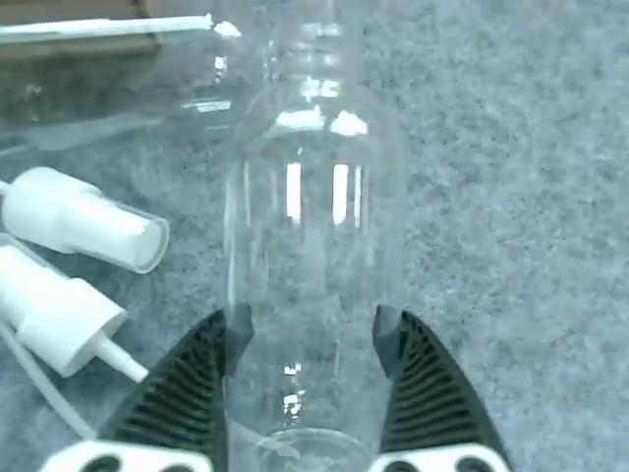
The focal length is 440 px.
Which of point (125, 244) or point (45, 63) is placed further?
point (45, 63)

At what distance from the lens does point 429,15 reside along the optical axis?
170 mm

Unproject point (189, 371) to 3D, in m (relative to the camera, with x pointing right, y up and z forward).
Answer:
(-0.031, -0.031, 0.102)

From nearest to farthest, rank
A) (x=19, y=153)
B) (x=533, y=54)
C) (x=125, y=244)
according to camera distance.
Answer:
(x=125, y=244)
(x=19, y=153)
(x=533, y=54)

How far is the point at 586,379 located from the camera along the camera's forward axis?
141mm

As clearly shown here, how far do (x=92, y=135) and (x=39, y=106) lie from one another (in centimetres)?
2.2

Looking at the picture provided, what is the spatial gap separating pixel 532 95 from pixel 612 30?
0.160 feet

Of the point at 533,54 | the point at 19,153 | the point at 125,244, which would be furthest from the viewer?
the point at 533,54

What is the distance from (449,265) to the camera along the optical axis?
14.6cm

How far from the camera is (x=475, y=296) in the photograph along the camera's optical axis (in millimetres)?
144

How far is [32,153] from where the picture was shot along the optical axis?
146mm

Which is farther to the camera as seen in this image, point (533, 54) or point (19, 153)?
point (533, 54)

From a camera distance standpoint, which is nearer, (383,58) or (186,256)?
(186,256)

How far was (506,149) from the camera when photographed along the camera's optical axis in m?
0.158

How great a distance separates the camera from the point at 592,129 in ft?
0.534

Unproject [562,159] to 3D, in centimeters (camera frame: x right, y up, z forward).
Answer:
(8.5, 2.7, 15.9)

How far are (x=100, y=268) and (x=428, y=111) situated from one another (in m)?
0.123

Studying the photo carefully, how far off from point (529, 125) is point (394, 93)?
0.165 ft

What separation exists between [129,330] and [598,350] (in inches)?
5.82

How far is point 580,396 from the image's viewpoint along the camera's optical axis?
0.140 meters

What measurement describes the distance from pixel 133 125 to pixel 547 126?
14.7 centimetres

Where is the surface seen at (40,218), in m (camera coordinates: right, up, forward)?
(-0.080, 0.005, 0.125)

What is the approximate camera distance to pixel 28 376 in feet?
0.424
